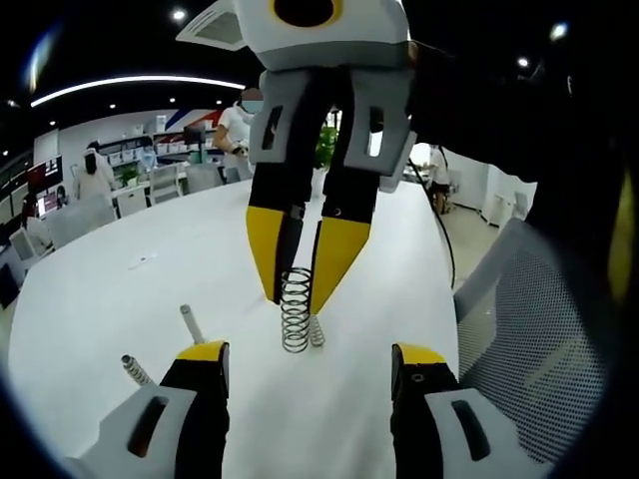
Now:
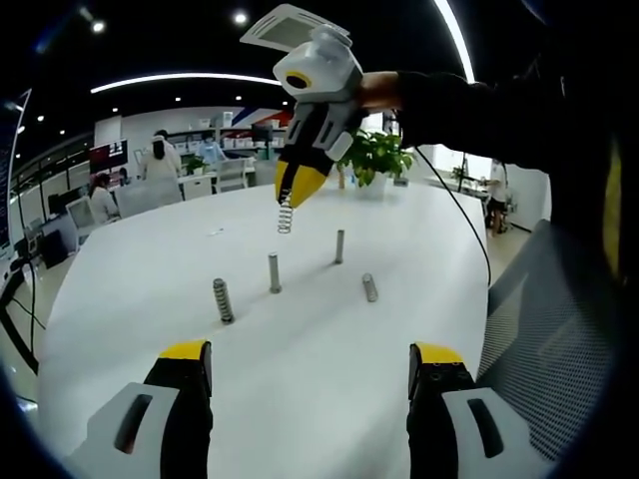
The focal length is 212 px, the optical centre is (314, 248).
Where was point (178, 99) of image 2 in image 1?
[112, 106]
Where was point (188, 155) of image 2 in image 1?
[122, 165]
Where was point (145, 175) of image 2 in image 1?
[79, 193]
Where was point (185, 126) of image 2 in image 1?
[119, 134]
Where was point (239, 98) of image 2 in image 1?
[173, 100]
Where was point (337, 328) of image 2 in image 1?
[283, 392]
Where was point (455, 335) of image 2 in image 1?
hidden
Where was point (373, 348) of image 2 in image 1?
[332, 412]
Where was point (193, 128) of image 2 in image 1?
[126, 136]
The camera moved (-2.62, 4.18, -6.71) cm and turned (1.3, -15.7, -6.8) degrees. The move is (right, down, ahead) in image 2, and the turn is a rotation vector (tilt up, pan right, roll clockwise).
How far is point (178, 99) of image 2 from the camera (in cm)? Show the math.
Match in image 1: (112, 106)
Lens distortion: too large to triangulate
Depth: about 344.2 cm
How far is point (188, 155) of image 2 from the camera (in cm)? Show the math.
Match in image 1: (122, 165)
Lens distortion: too large to triangulate
Depth: about 415.1 cm
